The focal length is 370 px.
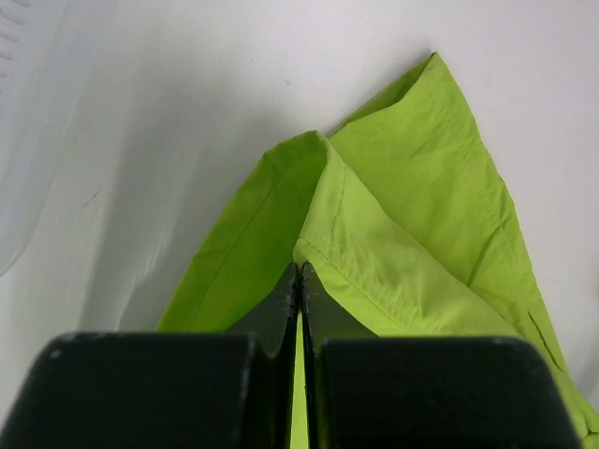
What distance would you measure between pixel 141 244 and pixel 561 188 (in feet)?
1.398

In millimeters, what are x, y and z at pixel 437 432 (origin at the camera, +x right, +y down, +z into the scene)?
(11, 17, 29)

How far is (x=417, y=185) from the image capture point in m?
0.316

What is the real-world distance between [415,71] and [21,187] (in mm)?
279

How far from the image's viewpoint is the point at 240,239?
0.225 metres

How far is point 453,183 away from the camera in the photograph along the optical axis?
32.8cm

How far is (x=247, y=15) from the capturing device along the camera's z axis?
9.20 inches

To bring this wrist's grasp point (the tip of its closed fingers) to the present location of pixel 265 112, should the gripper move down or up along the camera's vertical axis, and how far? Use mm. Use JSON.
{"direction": "up", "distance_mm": 97}

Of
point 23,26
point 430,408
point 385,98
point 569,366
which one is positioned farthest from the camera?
point 569,366

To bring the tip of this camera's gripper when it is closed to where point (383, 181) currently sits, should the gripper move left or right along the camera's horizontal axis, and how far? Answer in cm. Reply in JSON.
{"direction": "right", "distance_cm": 6.8}

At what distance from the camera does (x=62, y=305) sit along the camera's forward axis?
0.224 metres

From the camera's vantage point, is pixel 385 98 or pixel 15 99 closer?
pixel 15 99

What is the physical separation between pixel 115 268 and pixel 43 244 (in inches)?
1.64

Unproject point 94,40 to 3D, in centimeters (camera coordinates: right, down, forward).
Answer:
(-11.7, -10.5, 20.4)

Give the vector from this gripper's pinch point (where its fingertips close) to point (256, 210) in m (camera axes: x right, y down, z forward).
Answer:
(-0.026, -0.028, 0.074)

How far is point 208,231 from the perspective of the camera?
0.252 m

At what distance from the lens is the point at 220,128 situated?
0.794ft

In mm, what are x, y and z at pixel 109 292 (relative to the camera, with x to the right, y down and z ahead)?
(-124, 42, 233)

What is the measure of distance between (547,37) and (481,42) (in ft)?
0.280

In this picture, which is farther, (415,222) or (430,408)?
(415,222)

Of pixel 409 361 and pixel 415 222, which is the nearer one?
pixel 409 361

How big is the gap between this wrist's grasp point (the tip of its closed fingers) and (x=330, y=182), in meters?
0.063

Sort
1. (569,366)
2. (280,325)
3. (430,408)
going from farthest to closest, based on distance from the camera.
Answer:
1. (569,366)
2. (280,325)
3. (430,408)

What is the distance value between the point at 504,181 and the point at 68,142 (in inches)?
14.50

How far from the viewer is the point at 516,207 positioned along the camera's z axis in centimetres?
37.7

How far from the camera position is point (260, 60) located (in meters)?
0.243

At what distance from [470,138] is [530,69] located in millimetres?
100
